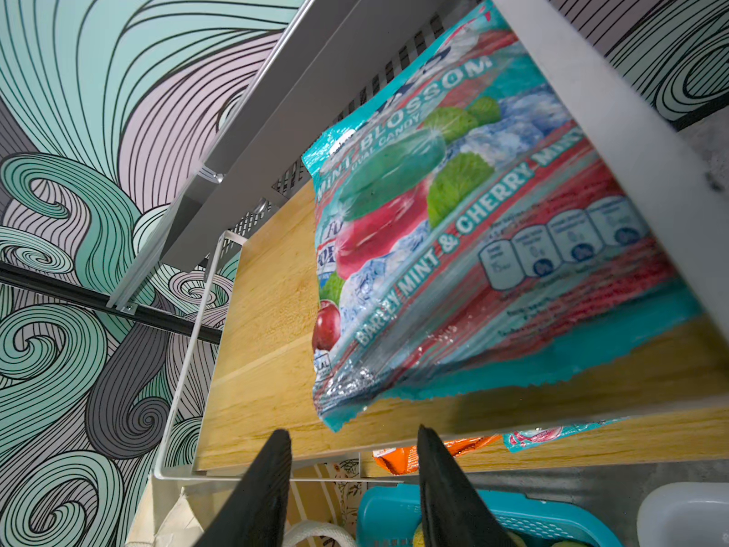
For my depth test, please say which of the bag at (485, 240) and the orange packet is the farther object. -> The orange packet
What's the bag at (485, 240)'s width in centimeters? -> 10.5 cm
